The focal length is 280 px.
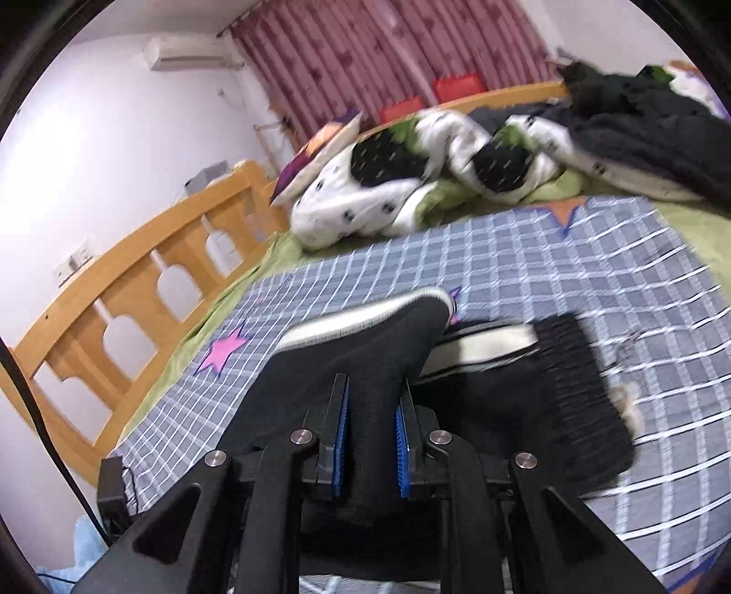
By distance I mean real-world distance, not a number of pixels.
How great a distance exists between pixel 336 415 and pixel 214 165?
70.70 inches

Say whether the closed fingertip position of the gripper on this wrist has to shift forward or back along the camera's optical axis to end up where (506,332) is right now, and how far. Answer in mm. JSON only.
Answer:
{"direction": "forward", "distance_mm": 108}

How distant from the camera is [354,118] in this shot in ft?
2.07

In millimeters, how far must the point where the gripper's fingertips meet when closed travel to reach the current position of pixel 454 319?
241

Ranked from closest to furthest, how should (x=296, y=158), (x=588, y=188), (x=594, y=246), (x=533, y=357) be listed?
(x=533, y=357) < (x=594, y=246) < (x=588, y=188) < (x=296, y=158)

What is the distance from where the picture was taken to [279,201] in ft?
2.36

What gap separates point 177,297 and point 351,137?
0.72 metres

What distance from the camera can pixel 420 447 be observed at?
0.07 metres

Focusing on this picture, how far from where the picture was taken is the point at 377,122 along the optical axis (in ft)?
6.22

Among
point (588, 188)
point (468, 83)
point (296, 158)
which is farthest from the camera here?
point (468, 83)

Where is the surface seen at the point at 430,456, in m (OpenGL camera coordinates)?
(0.017, -0.042, -0.072)

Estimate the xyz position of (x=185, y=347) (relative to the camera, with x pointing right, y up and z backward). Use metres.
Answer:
(-0.544, -0.107, -0.697)

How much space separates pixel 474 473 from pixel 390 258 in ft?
1.66

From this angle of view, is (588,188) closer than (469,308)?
No

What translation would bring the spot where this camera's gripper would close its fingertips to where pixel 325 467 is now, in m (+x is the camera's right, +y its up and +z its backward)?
(-0.013, -0.005, 0.063)

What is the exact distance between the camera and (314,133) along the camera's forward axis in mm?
2091

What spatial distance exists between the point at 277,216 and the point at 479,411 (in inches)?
47.83

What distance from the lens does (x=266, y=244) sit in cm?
113.8

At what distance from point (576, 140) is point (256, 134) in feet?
7.50

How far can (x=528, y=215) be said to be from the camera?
426mm

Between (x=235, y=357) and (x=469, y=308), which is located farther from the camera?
(x=235, y=357)

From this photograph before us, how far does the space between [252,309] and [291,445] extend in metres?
0.68

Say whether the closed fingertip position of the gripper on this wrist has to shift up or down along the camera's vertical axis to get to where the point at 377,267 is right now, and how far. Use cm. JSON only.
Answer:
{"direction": "up", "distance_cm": 12.1}

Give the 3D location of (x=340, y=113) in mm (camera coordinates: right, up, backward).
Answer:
(-254, 1649, -1925)

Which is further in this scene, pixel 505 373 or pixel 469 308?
pixel 469 308

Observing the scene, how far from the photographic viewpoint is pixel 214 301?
0.86 meters

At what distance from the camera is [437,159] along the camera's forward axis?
0.53 meters
